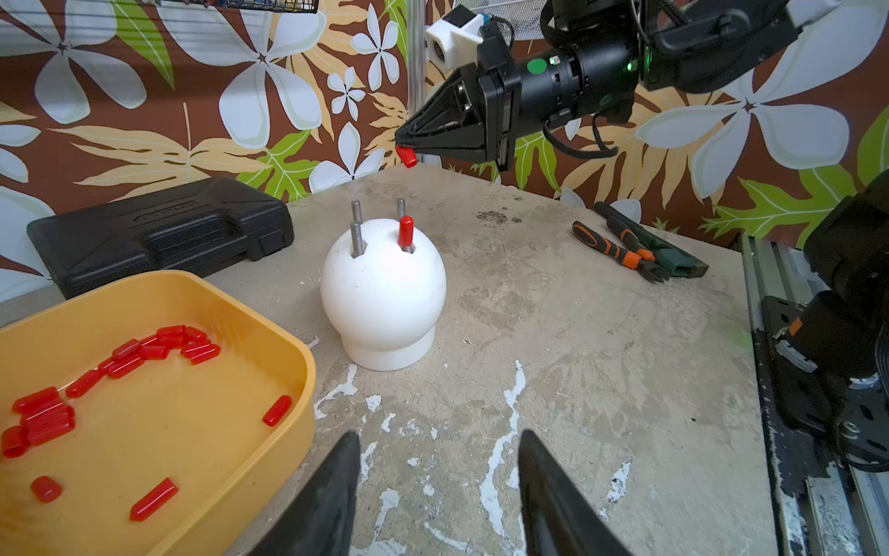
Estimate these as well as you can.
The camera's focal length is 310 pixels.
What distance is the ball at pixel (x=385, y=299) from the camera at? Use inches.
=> 10.0 inches
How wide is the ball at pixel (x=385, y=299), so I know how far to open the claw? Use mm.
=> 109 millimetres
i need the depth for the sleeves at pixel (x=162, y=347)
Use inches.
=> 11.6 inches
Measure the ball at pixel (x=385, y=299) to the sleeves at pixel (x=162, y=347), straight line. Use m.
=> 0.227 metres
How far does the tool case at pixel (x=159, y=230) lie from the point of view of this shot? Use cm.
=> 36.2 centimetres
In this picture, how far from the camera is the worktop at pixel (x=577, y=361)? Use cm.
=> 31.7 centimetres
